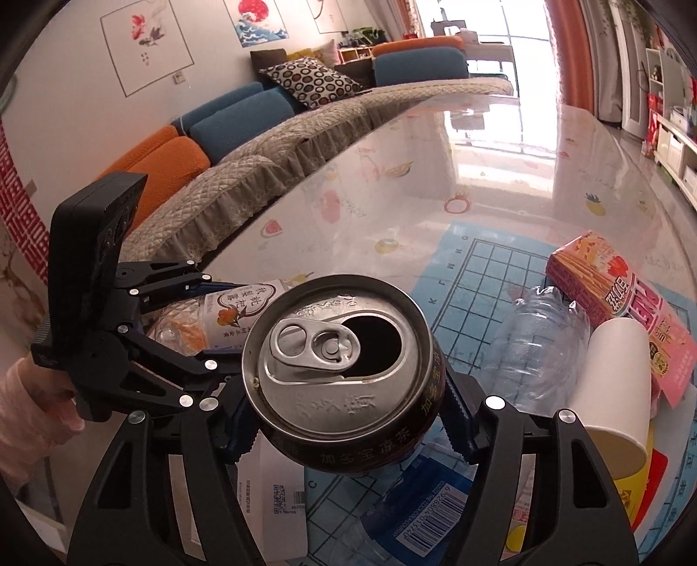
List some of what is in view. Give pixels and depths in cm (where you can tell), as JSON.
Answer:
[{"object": "opened red drink can", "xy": [340, 370], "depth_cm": 7.6}, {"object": "white paper cup", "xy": [610, 383]}, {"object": "sofa", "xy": [244, 174], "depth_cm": 90.4}, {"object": "pink snack box", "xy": [623, 305]}, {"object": "crushed clear bottle", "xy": [536, 344]}, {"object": "blue-labelled bottle", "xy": [410, 514]}]

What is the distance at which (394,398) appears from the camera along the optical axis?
0.070 m

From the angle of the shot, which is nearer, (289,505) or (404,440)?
(404,440)

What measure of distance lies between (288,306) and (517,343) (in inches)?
6.77

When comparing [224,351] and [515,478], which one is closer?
[515,478]

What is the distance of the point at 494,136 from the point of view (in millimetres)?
446

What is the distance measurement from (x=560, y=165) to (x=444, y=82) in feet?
4.569

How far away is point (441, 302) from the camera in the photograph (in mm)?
220

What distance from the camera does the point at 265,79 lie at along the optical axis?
1.606 m

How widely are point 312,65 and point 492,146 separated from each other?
6.554 ft

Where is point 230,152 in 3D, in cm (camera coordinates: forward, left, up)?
(133.5, 72.5, 78.6)

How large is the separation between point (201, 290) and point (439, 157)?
1.392ft

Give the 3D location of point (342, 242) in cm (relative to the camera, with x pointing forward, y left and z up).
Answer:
(31.6, 1.2, 5.0)

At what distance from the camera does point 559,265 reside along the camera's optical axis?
0.177 meters

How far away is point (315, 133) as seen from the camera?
1.099 metres

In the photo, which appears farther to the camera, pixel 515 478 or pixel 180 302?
pixel 180 302

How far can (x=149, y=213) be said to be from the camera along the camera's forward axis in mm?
1040

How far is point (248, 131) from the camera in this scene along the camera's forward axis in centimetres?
140.3
